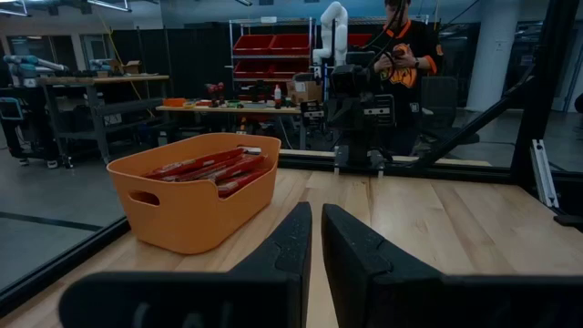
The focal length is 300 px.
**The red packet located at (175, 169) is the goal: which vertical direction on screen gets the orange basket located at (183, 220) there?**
up

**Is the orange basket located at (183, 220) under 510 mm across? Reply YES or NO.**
YES.

